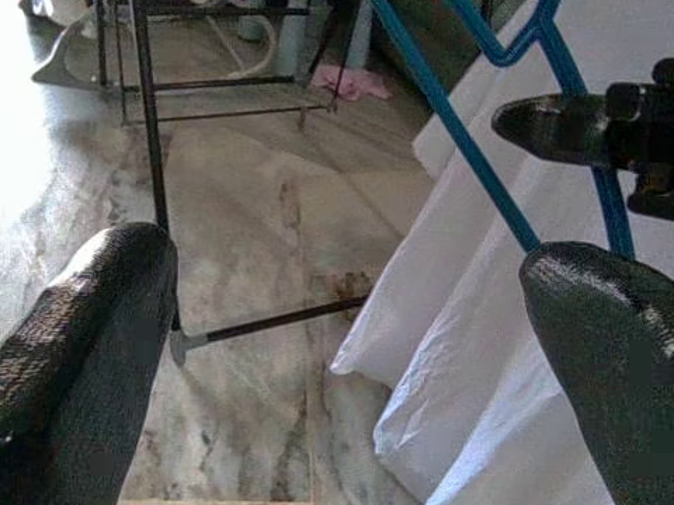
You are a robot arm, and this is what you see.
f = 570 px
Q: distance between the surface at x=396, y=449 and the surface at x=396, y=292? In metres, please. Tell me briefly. As the crow flies, the surface at x=396, y=449 to the surface at x=396, y=292 is 0.225 m.
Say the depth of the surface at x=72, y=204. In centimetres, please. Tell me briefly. The range from the camera to the surface at x=72, y=204 is 110.0 cm.
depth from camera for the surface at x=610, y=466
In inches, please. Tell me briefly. In camera coordinates, the surface at x=610, y=466 has a depth of 3.2 in.
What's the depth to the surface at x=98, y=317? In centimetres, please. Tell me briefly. In this image, the depth of the surface at x=98, y=317 is roughly 7.0 cm.
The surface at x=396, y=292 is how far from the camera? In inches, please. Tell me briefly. The camera is separated from the surface at x=396, y=292 by 32.1 in.
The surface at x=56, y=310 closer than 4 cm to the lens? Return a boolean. False
